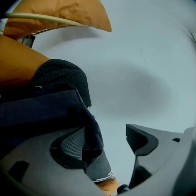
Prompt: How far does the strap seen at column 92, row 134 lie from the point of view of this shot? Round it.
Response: I'd estimate 9 cm.

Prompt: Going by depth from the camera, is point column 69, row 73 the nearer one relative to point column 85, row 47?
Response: yes

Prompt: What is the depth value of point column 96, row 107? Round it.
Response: It's roughly 25 cm from the lens.

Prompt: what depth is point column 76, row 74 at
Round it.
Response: I'd estimate 20 cm.

